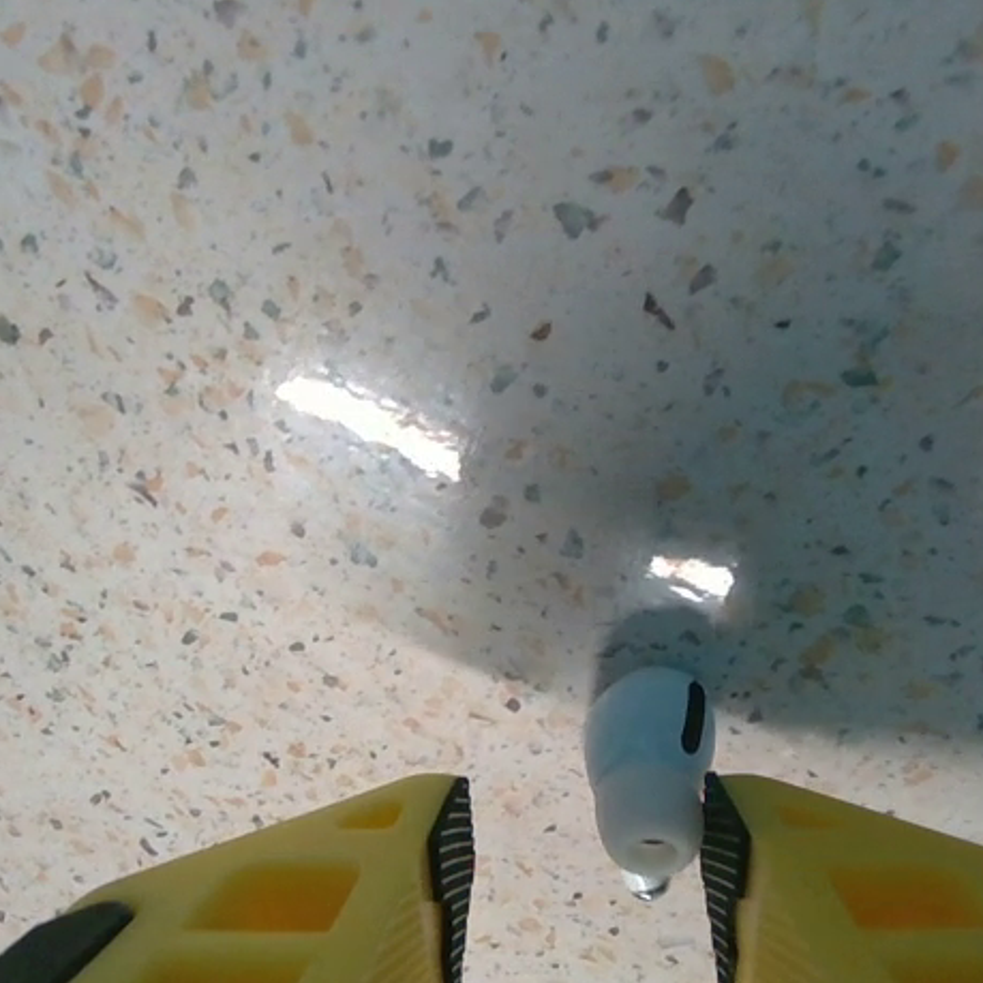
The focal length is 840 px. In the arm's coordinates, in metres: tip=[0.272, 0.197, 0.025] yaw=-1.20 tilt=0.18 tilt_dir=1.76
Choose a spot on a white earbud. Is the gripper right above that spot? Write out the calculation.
White earbud: pixel (649, 772)
Spot straight below the gripper: (586, 810)
Error right in the image ≈ 0.006 m
Error up in the image ≈ 0.005 m
Image right, in the arm's axes = (cos(yaw), sin(yaw)) = (cos(-1.20), sin(-1.20)) = (0.362, -0.932)
Image up, in the arm's axes = (-sin(yaw), cos(yaw)) = (0.932, 0.362)
Move = error right * image right + error up * image up = 0.006 * (0.362, -0.932) + 0.005 * (0.932, 0.362) = (0.007, -0.004) m
New position = tip + move = (0.272, 0.197) + (0.007, -0.004) = (0.279, 0.193) m
Distance to move = sqrt(0.007^2 + (-0.004)^2) = 0.008 m
Lined up (within 0.02 m)? 0.008 < 0.02, so yes
